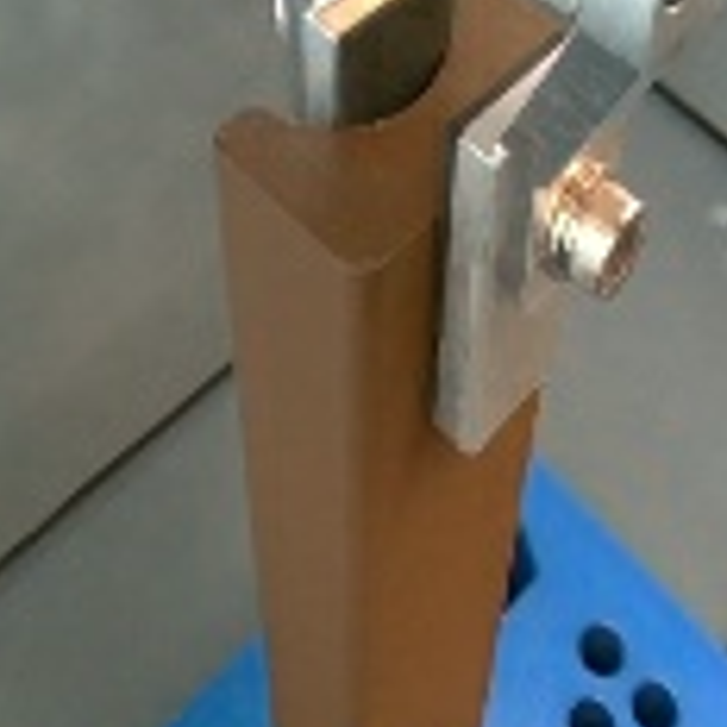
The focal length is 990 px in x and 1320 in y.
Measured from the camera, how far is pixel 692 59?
2.087 feet

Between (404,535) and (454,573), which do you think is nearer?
(404,535)

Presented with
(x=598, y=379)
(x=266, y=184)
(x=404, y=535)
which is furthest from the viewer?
(x=598, y=379)

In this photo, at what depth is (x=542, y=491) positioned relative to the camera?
16.30 inches

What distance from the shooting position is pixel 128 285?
47.7 cm

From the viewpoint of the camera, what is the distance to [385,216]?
13.0 cm

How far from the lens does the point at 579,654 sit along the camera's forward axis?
1.269 feet

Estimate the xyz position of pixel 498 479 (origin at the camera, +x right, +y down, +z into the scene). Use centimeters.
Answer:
(2.4, 1.6, 17.8)

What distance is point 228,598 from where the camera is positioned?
43.4 centimetres

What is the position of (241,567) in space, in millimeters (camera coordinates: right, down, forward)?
(-56, 70, 443)

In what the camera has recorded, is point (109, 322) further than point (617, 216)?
Yes

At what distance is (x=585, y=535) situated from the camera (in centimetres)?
40.4

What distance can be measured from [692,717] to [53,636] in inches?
10.51

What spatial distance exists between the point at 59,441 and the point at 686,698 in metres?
0.287

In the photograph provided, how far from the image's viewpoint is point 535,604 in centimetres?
38.5

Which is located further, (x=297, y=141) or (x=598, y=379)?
(x=598, y=379)

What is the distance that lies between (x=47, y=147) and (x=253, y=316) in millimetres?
349

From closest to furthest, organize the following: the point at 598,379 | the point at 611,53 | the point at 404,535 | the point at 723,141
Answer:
1. the point at 611,53
2. the point at 404,535
3. the point at 598,379
4. the point at 723,141

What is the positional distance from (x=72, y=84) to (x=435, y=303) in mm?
376

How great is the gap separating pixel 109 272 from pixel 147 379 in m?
0.041

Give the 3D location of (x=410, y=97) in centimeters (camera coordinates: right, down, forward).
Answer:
(0.7, -2.8, 14.5)

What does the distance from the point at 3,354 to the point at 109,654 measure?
4.55 inches

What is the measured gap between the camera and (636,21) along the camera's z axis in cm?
10.4
